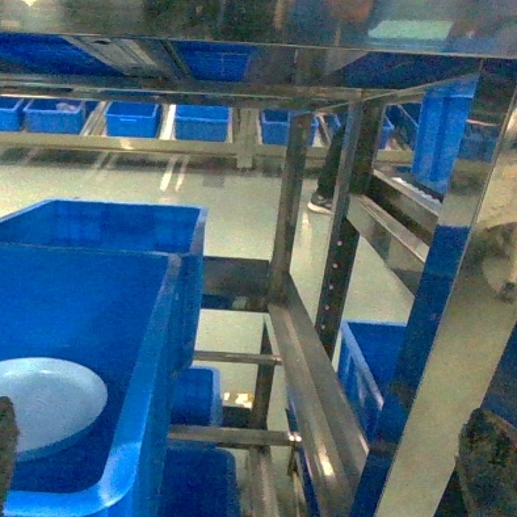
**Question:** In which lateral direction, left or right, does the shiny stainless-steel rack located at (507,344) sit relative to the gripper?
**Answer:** Right

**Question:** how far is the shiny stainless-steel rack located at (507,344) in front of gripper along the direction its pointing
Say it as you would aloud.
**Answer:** Fourteen centimetres

